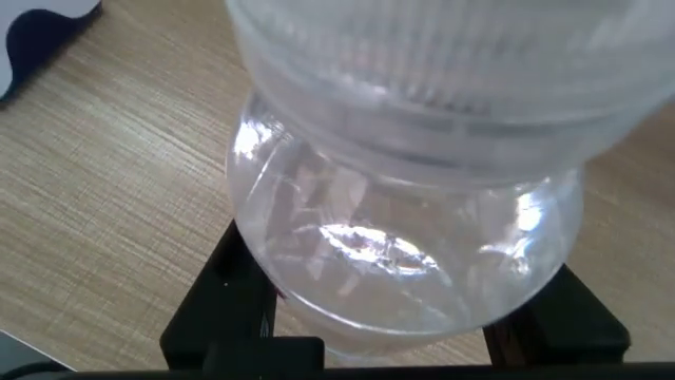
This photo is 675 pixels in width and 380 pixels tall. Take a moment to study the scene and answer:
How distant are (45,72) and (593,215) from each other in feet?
1.332

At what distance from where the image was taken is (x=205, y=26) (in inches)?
10.42

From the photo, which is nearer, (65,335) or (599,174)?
(65,335)

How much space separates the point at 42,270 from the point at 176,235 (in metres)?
0.074

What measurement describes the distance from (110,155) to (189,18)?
0.401 ft

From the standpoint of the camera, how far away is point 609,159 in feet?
0.895

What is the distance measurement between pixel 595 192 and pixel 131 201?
1.096 feet

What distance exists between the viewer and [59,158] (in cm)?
21.8

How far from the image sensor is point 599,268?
0.793ft

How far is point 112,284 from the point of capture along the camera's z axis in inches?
7.92

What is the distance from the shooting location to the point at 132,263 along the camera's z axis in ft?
0.677

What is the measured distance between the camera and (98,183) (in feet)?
0.715

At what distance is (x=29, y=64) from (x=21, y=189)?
0.083 meters

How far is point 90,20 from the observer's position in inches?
9.73

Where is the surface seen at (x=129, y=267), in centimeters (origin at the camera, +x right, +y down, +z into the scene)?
(-12.3, 4.7, 20.5)

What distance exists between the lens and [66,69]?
0.776ft

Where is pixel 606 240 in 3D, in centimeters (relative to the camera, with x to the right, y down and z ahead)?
(20.2, 3.7, 25.0)

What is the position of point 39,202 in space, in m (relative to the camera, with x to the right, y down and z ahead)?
(-0.180, 0.007, 0.209)

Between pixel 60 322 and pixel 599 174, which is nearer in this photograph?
pixel 60 322

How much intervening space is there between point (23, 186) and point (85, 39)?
0.369 feet
